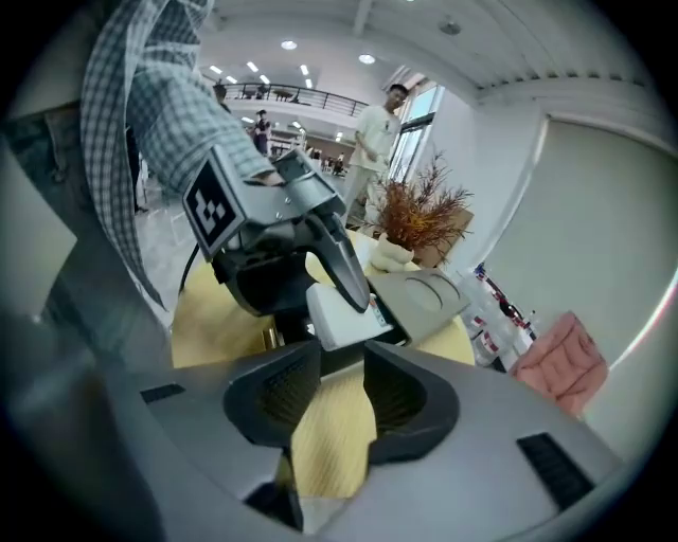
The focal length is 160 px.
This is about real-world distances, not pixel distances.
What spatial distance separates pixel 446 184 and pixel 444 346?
2782 millimetres

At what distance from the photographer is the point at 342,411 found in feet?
0.477

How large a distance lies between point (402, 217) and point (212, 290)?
15.04 inches

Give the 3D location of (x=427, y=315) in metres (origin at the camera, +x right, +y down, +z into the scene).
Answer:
(0.131, 0.075, 0.216)

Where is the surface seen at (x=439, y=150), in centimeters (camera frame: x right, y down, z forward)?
(181.4, -211.4, 227.2)

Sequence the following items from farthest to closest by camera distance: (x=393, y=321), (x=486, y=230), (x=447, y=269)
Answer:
(x=447, y=269), (x=486, y=230), (x=393, y=321)

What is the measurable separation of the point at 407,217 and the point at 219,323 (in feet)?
1.248

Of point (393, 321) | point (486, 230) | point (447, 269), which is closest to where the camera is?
point (393, 321)

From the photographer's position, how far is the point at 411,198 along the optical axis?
308mm

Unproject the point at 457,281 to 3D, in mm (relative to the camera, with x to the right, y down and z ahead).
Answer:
(1458, 185, 1730)

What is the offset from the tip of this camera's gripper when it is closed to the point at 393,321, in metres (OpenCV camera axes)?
(0.076, 0.018, 0.089)

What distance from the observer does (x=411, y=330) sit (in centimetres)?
18.5

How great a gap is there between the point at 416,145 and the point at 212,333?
5176mm

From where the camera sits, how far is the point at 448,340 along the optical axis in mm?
282

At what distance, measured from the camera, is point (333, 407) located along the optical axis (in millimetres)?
147

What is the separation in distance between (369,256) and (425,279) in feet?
0.580

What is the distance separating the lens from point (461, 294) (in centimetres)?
30.1

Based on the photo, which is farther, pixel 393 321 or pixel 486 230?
pixel 486 230

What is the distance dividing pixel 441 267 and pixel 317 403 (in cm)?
239.5

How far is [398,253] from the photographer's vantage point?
35.9 cm

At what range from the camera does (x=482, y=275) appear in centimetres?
143.4

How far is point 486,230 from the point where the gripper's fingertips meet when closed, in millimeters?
2186

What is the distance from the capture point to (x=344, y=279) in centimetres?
14.9

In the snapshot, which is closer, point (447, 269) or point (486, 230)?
point (486, 230)
